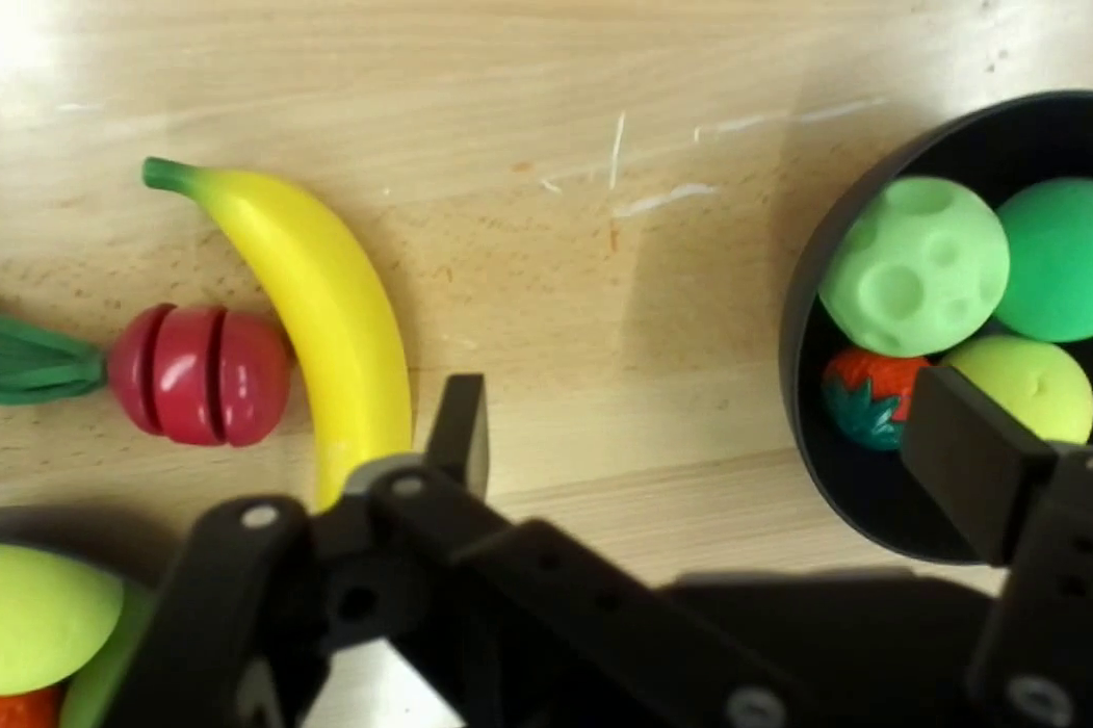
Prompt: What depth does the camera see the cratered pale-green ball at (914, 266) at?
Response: 0.257 metres

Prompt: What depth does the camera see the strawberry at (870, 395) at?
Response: 0.293 metres

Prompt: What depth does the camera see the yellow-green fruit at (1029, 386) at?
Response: 0.283 metres

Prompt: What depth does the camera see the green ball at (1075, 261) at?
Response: 0.267 metres

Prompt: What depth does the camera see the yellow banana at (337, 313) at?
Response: 0.261 metres

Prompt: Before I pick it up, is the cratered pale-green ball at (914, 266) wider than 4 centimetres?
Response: Yes

